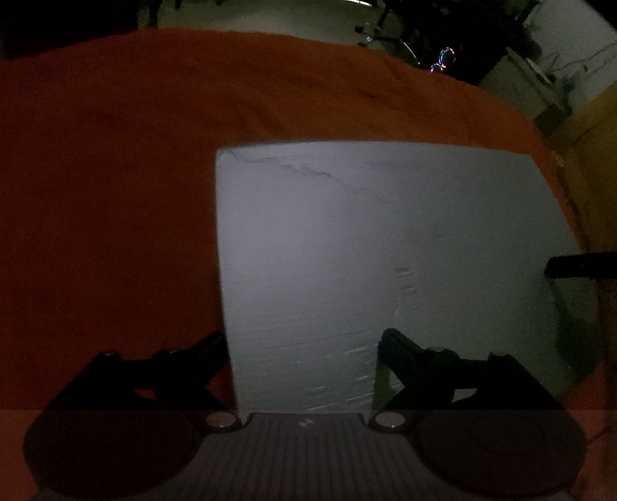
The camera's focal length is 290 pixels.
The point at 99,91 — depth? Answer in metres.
0.318
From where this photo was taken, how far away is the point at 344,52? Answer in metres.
0.481
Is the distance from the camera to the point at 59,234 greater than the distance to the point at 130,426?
Yes
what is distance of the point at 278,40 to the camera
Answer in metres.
0.445
